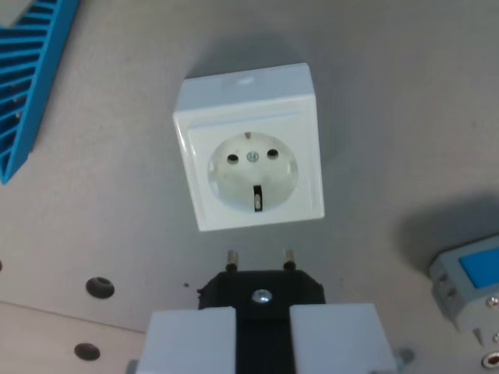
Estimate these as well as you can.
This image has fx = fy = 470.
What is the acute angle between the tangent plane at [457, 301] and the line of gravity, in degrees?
Roughly 1°

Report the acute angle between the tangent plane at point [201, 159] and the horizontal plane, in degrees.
Roughly 5°

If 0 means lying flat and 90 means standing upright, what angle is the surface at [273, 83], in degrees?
Roughly 88°

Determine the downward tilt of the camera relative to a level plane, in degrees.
Roughly 62°

